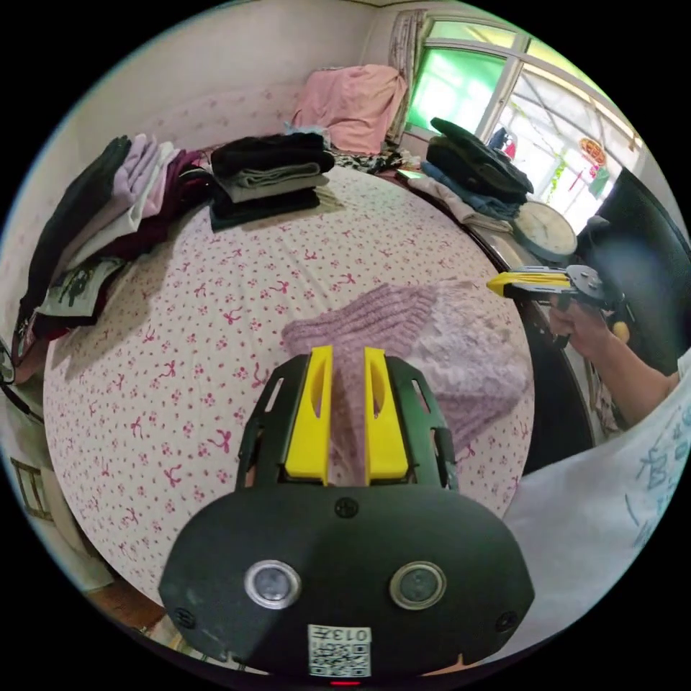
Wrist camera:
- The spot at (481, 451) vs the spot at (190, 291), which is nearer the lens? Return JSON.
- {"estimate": "spot at (481, 451)"}
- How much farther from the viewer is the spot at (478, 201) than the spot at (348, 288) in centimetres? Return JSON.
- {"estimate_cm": 9}
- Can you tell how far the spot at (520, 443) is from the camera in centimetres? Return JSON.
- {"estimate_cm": 23}
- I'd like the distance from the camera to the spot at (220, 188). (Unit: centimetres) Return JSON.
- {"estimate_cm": 32}
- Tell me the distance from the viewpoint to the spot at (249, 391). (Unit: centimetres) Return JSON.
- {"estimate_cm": 21}
